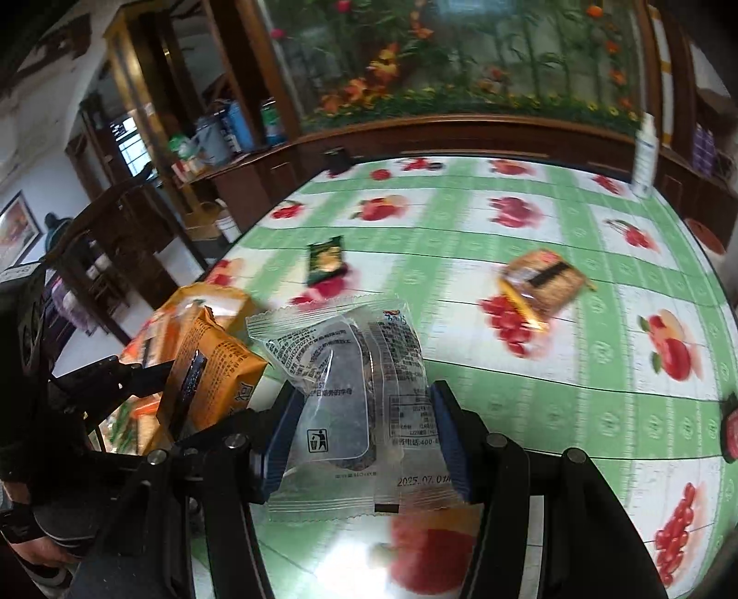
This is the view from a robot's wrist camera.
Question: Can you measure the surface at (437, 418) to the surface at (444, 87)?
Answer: Around 51.2 in, point to point.

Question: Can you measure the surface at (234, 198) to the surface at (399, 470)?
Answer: Around 69.2 in, point to point.

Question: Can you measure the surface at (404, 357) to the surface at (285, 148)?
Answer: Around 58.7 in, point to point.

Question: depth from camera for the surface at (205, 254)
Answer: The depth is 84.5 in.

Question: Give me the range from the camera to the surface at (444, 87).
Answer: 35.0 in from the camera.

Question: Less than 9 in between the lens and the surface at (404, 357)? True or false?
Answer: true

